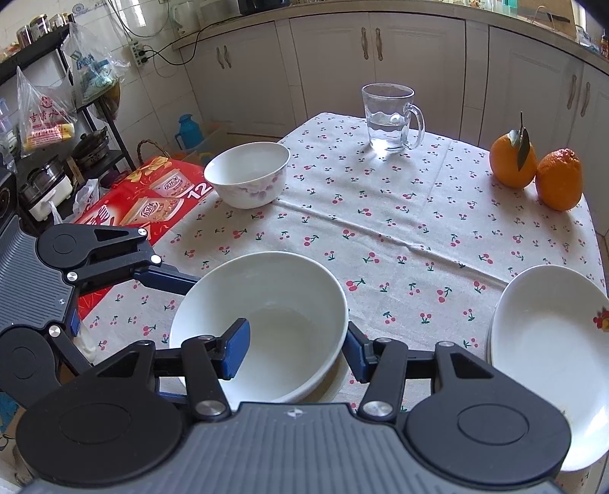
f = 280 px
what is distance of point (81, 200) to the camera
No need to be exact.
0.79 m
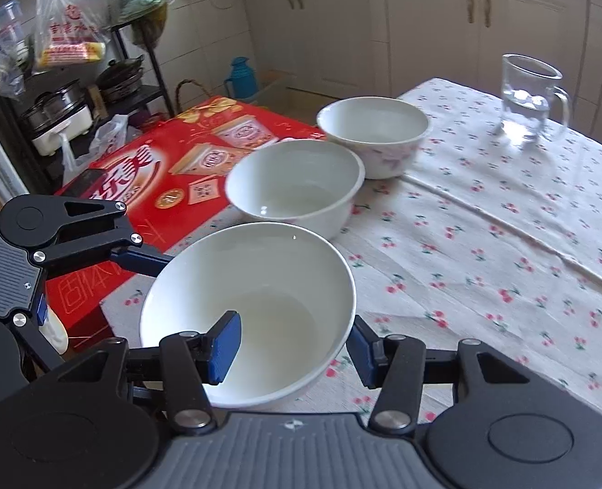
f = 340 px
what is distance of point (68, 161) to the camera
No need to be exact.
0.87 m
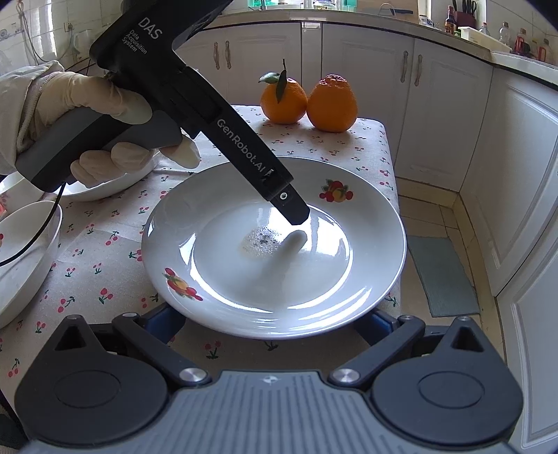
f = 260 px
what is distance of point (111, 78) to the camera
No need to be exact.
0.11 m
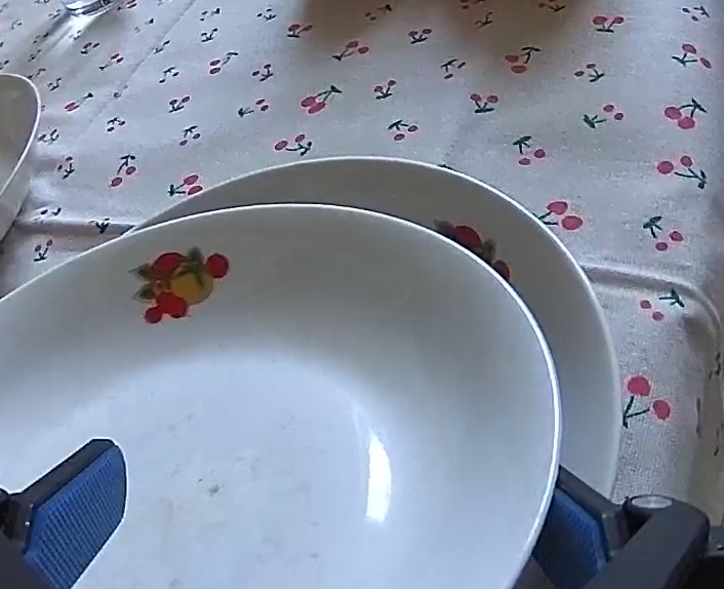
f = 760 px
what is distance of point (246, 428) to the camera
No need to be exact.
0.18 m
